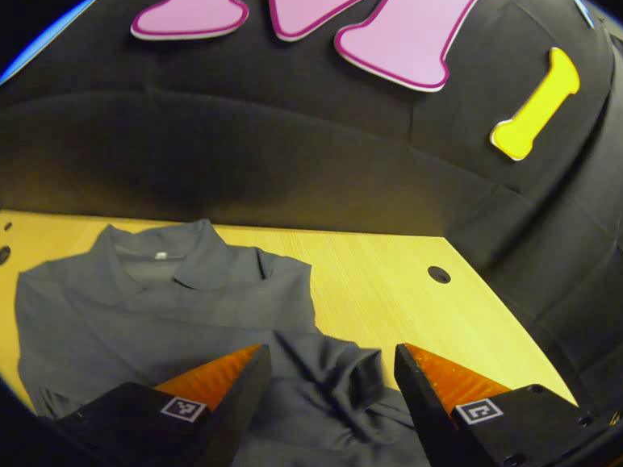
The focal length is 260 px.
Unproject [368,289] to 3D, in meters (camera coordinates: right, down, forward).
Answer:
(0.086, 0.098, 0.379)

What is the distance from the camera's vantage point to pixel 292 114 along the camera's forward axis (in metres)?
0.261

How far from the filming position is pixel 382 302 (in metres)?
0.364

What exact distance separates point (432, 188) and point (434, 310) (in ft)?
0.778

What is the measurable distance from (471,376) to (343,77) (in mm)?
308

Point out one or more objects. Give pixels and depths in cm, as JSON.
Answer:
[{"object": "black cloth wall", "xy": [303, 165], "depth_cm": 32.6}, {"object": "crumpled sleeve", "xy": [328, 379], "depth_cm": 23.2}]

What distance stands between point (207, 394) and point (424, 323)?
350 millimetres

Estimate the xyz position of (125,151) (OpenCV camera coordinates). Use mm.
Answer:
(-229, -112, 238)

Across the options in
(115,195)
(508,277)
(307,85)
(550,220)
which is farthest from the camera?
(508,277)

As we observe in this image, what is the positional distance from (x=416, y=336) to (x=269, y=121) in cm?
37.3

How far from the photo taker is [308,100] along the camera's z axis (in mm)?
249

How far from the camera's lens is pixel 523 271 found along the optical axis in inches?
21.14

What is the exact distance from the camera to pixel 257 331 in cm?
27.7

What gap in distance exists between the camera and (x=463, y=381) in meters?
0.081

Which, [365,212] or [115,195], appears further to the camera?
[365,212]

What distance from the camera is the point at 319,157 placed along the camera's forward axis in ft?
1.045

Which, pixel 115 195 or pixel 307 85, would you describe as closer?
pixel 307 85

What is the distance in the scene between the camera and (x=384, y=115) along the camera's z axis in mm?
280
